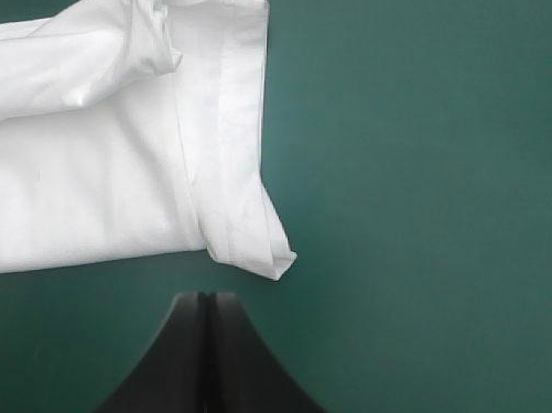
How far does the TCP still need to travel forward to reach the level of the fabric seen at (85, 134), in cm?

20.7 cm from the fingertips.

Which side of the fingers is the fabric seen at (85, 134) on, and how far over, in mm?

Should be 70 mm left.

